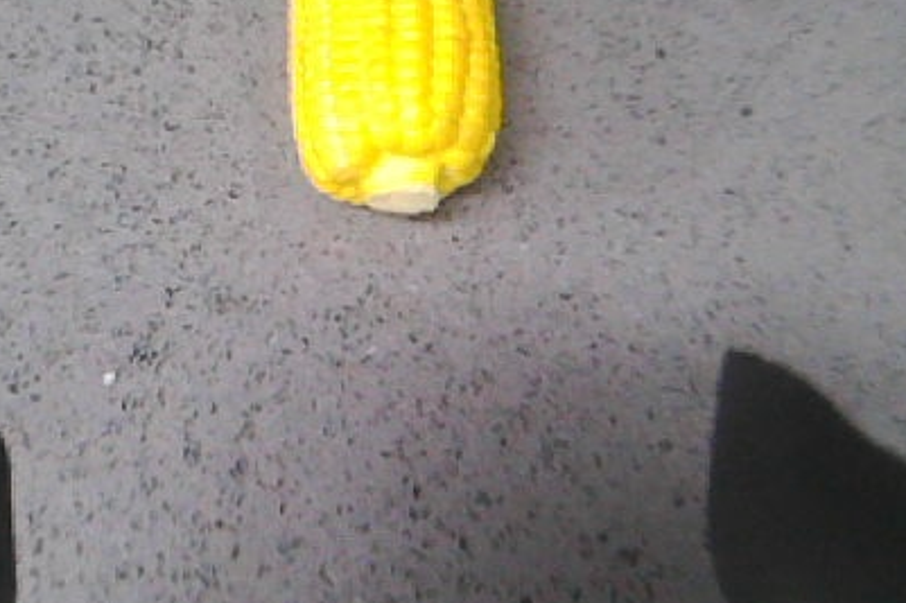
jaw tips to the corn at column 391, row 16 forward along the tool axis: 15.6 cm.
